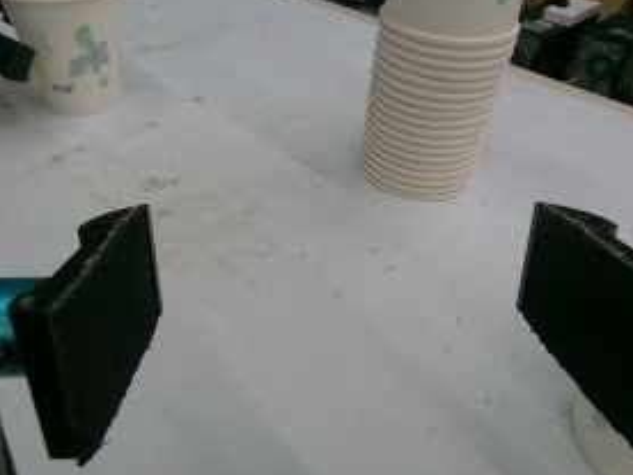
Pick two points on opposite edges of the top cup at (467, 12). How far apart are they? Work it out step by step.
Physical size ≈ 6.2 cm
Edge pixels: (386, 12), (517, 12)
Size in pixels = 517 − 386 = 131 px
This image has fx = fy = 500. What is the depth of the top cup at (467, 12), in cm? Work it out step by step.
Distance from the camera = focal length × physical size ÷ size in pixels = 500 × 6.2 ÷ 131 = 23.7 cm
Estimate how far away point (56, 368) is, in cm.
6.8
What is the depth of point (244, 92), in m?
0.397
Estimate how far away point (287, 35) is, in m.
0.496
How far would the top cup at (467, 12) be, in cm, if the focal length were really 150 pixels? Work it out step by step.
Distance from the camera = focal length × physical size ÷ size in pixels = 150 × 6.2 ÷ 131 = 7.1 cm
